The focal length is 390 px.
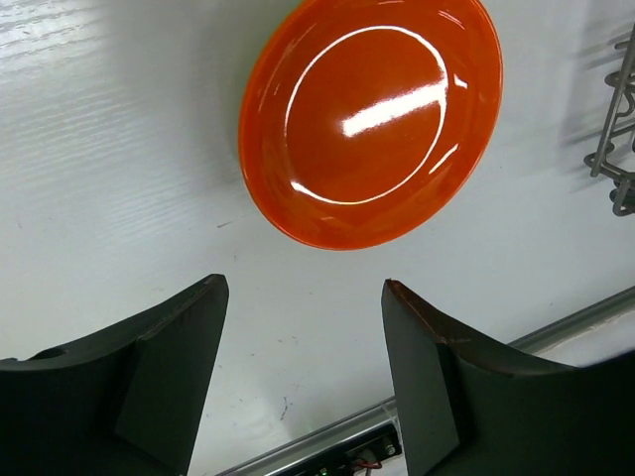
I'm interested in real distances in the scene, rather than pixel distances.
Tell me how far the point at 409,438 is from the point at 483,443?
4.8 centimetres

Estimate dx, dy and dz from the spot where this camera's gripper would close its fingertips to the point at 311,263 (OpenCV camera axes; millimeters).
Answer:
(2, -1, 128)

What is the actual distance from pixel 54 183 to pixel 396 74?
182mm

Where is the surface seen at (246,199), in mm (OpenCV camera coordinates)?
(-42, -25, 231)

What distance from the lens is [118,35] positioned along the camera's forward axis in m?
0.164

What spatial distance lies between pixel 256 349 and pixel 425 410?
242 millimetres

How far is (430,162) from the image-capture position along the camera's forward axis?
0.242 meters

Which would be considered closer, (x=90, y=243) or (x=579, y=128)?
(x=90, y=243)

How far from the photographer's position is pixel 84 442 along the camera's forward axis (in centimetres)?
6.5

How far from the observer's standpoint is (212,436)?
0.370m

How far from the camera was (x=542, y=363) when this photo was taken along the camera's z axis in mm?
71

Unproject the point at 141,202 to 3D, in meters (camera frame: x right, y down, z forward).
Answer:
(-0.095, -0.021, 0.210)

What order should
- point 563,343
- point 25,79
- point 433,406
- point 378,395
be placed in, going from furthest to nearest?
point 563,343 → point 378,395 → point 25,79 → point 433,406

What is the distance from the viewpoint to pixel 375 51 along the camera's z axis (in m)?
0.193

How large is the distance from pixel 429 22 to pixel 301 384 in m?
0.307

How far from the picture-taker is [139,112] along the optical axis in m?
0.184

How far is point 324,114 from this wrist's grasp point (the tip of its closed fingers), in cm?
10.0

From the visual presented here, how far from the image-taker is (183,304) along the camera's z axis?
0.109 metres

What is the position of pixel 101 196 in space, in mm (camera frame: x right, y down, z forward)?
(-112, -23, 202)

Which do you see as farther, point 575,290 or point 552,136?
point 575,290

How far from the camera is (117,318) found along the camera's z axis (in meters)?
0.251

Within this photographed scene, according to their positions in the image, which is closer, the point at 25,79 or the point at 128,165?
the point at 25,79

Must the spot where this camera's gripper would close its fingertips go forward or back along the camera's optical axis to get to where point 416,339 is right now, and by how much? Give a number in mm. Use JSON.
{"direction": "back", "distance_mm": 52}

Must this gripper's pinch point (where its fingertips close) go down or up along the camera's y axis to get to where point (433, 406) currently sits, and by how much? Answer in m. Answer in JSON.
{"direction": "down", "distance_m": 0.019}

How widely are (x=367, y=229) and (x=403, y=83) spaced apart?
8.9 centimetres

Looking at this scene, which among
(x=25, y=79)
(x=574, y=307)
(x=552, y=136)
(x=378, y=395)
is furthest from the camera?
(x=574, y=307)

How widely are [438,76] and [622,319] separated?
48.2 centimetres
